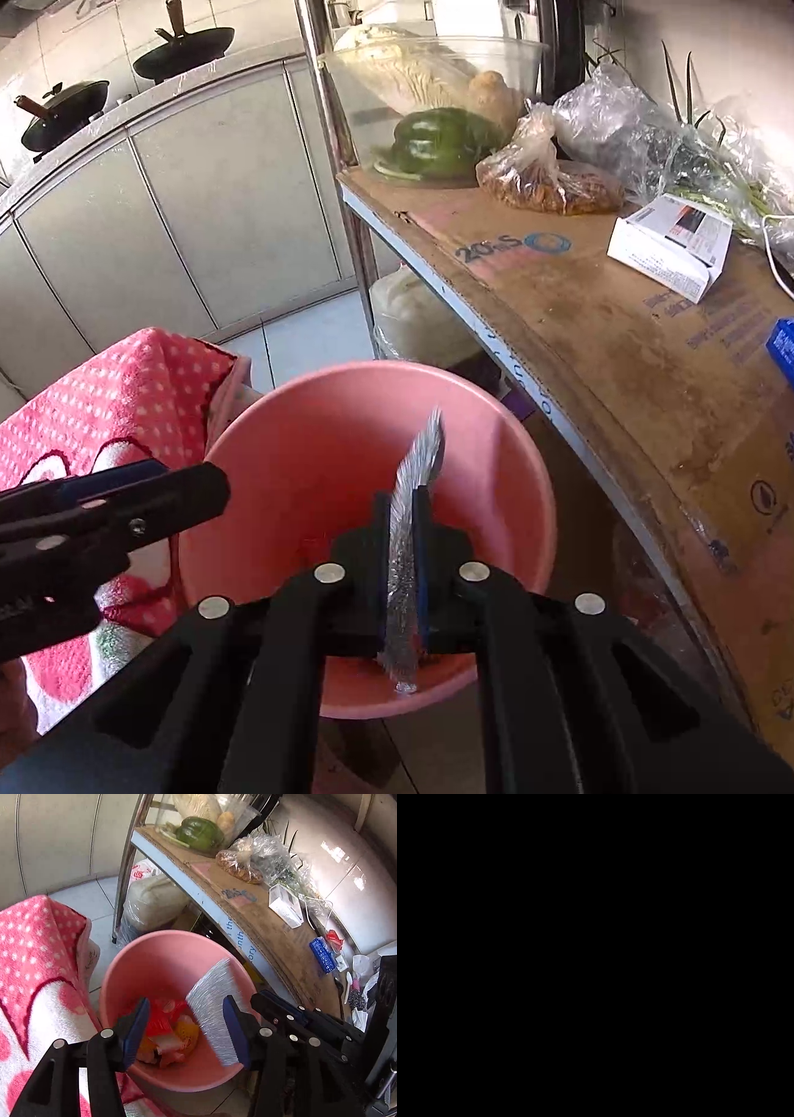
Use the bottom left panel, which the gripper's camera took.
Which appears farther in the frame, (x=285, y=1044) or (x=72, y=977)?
(x=72, y=977)

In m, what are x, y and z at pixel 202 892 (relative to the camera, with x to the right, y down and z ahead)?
(0.008, -0.106, 0.280)

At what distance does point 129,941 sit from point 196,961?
1.117ft

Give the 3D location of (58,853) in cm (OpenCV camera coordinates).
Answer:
(-65.1, -48.7, 50.9)

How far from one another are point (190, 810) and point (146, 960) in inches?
13.32

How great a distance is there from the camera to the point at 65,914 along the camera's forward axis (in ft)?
0.600

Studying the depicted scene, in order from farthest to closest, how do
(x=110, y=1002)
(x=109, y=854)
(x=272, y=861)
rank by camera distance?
(x=109, y=854)
(x=272, y=861)
(x=110, y=1002)

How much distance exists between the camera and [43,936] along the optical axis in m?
0.127

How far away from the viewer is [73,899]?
70.4 cm

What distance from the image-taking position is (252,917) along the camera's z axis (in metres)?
0.256

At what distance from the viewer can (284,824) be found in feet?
1.337

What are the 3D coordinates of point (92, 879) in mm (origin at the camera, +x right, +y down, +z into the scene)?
(-607, -445, 794)

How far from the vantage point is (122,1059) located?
6.2 cm

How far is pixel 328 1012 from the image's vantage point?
0.230 metres

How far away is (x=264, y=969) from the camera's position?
0.849 feet

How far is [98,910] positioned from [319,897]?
36.86 inches

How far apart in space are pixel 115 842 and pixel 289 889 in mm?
865

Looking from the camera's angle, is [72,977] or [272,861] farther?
[272,861]

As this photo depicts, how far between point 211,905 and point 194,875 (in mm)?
61

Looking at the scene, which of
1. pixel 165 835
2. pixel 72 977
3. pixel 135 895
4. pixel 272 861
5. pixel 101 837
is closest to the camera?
pixel 72 977

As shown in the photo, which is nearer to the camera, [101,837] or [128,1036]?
[128,1036]

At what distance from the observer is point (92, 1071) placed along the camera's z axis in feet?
0.154

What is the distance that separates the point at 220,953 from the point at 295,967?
12.6 centimetres
